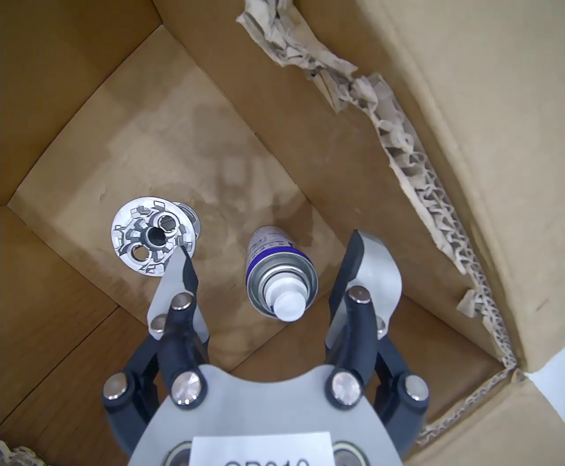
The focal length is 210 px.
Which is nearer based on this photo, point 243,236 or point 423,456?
point 423,456

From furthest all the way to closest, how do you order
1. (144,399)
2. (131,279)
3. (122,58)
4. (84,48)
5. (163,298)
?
1. (131,279)
2. (122,58)
3. (84,48)
4. (163,298)
5. (144,399)

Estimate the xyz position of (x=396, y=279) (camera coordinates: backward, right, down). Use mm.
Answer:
(-82, 47, 17)

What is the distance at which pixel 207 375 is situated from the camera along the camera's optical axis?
2.36 inches

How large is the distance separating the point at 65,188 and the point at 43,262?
0.223 ft

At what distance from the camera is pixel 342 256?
0.731 ft

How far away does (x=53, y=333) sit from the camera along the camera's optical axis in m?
0.150

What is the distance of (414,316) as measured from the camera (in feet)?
0.514

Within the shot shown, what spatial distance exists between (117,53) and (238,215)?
15.9cm

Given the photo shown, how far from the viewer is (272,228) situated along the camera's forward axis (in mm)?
192

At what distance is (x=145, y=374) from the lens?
7.5 centimetres

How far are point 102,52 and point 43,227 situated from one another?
160 millimetres

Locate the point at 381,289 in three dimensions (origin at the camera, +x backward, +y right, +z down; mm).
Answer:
(-82, 41, 21)

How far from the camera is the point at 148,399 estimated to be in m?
0.072

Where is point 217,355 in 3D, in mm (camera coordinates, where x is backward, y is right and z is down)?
(-237, -64, 131)

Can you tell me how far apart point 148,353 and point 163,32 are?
9.02 inches

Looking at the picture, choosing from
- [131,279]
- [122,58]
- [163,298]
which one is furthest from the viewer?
[131,279]

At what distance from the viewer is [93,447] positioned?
0.408 ft

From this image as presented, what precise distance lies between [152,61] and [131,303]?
22.1cm

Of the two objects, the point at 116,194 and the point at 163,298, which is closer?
the point at 163,298

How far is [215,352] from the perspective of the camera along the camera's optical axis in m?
0.236

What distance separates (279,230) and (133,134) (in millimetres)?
150

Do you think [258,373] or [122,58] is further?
[258,373]
